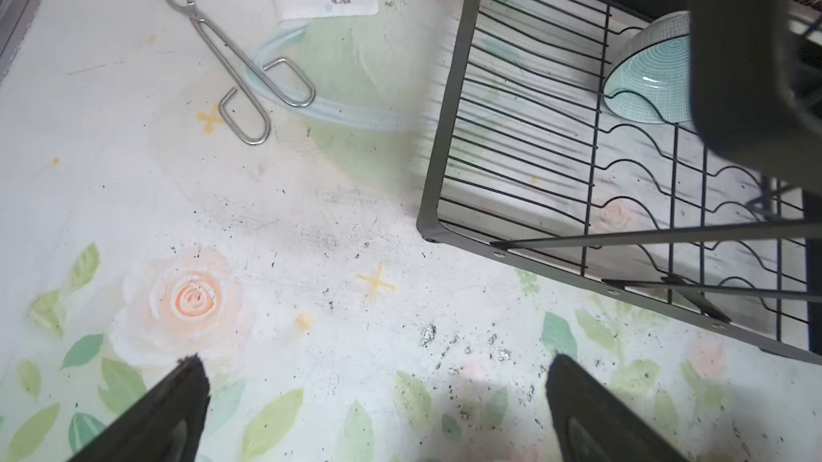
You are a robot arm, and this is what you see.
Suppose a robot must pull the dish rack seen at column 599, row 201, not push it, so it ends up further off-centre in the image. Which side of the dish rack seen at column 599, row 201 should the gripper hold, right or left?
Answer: right
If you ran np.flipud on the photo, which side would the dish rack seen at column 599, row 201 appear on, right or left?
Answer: right
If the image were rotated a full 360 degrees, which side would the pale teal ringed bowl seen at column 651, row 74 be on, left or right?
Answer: right
